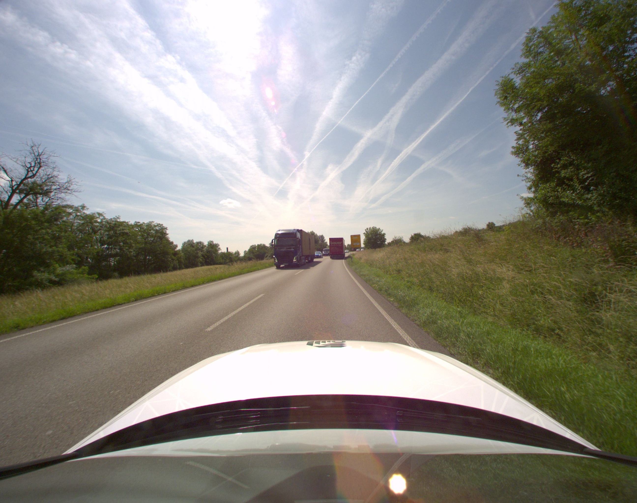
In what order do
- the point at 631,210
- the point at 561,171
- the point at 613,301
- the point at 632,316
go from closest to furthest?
the point at 632,316
the point at 613,301
the point at 631,210
the point at 561,171

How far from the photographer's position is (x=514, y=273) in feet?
19.2

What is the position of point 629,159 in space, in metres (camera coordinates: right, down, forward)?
(7.45, -2.17, 5.80)

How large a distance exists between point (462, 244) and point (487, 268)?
446 centimetres

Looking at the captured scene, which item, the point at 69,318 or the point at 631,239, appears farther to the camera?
the point at 69,318

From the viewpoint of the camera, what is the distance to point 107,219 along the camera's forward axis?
55.8 meters

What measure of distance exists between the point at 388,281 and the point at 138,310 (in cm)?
936

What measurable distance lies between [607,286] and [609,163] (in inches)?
172

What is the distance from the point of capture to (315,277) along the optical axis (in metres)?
14.0

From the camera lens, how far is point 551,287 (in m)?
4.77

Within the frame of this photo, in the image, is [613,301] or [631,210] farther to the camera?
[631,210]

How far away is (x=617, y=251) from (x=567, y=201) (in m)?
2.62

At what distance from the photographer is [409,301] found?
6.45 metres

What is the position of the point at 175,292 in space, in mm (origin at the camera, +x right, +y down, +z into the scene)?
(-6183, 1751, 10019)

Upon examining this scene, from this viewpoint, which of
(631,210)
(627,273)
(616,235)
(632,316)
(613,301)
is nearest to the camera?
(632,316)

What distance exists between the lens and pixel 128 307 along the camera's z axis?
7109mm

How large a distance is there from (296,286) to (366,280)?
11.8 feet

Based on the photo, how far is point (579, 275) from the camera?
4626mm

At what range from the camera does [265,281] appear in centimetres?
1282

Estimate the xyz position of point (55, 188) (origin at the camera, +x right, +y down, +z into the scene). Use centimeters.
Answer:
(-2996, -683, 2674)

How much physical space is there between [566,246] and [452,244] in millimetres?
6076

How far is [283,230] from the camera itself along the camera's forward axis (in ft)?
82.9

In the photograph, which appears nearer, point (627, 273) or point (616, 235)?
point (627, 273)
